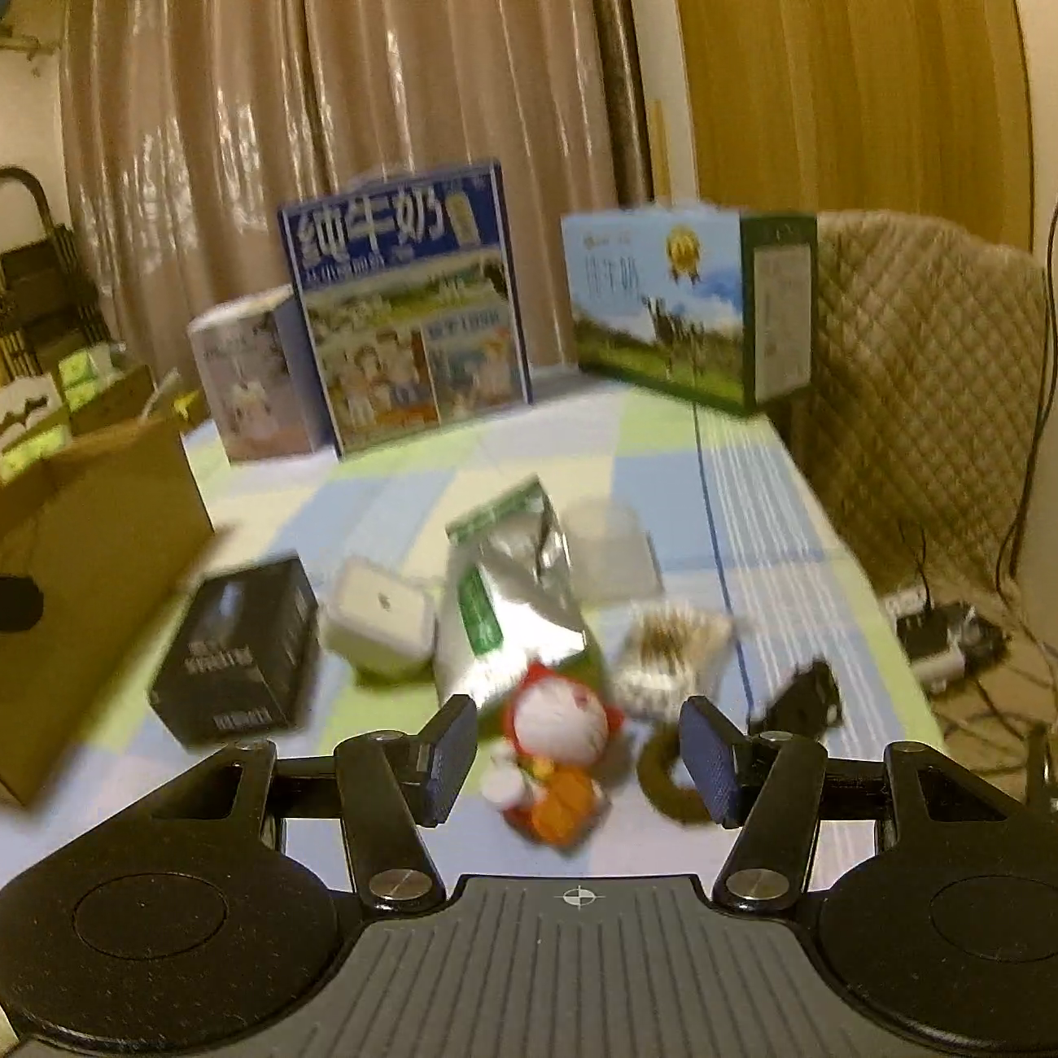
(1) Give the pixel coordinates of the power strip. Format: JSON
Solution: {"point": [938, 636]}
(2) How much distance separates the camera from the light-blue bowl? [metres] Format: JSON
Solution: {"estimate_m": null}
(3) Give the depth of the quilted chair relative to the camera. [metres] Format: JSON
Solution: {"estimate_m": 0.675}
